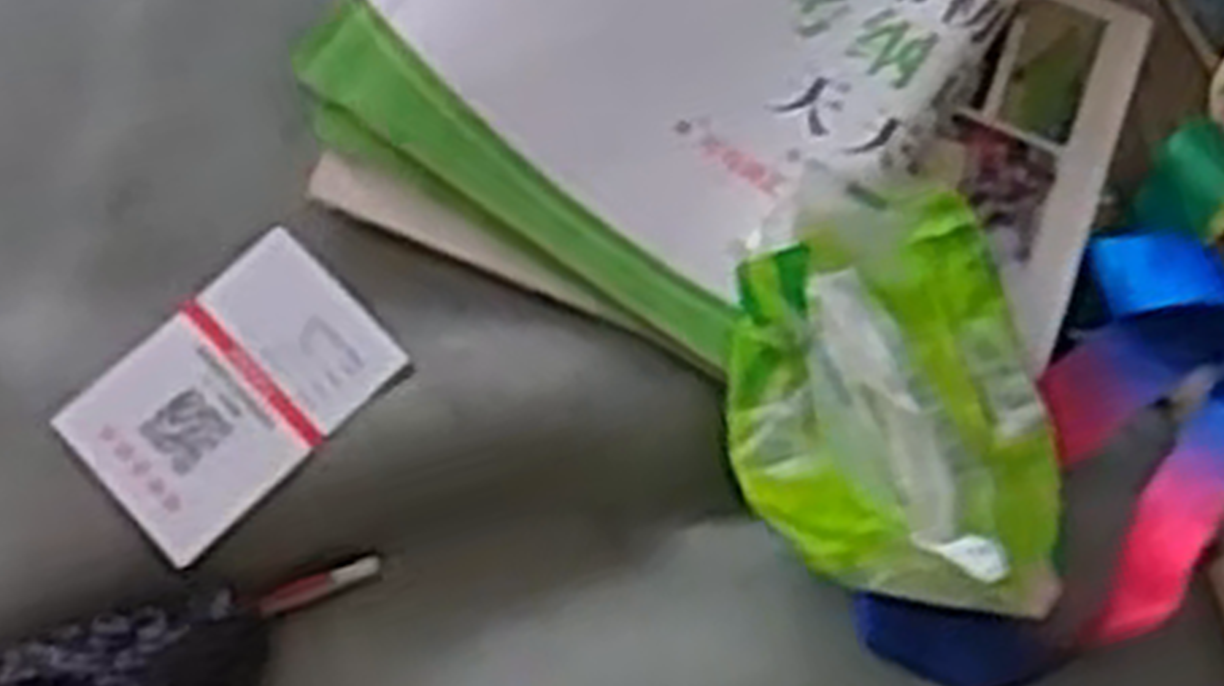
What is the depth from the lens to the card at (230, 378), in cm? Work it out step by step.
Edges: (117, 506), (352, 292)
True size across the view ≈ 10.7 cm
Size in pixels = √((352 − 117)² + (506 − 292)²) = 318 px
Focal length ≈ 2060 px
Depth = focal length × true size / size in pixels = 2060 × 10.7 / 318 = 69.3 cm
